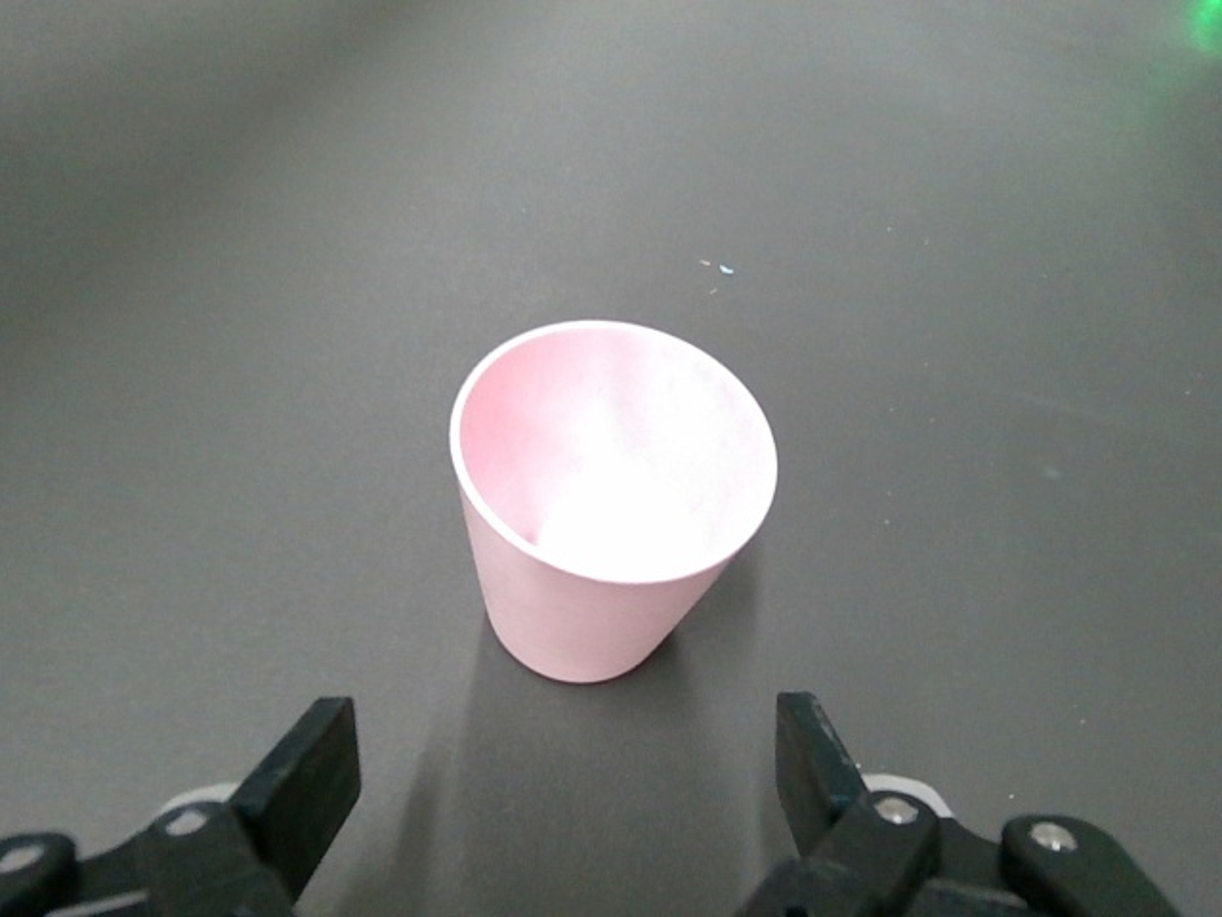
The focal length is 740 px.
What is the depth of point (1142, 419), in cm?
33.0
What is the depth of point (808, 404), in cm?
30.2
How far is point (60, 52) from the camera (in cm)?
37.3
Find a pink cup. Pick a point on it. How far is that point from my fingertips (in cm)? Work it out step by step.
Where the fingertips would meet: at (570, 746), depth: about 16.4 cm
Pink cup: at (613, 453), depth: about 21.9 cm
Forward = object depth - fingertip depth = 21.9 - 16.4 = 5.5 cm
Right of the fingertips: about 0.9 cm
Down from the fingertips: about -6.6 cm
Straight-line distance = sqrt(forward^2 + right^2 + down^2) = sqrt(5.5^2 + 0.9^2 + (-6.6)^2) = 8.6 cm
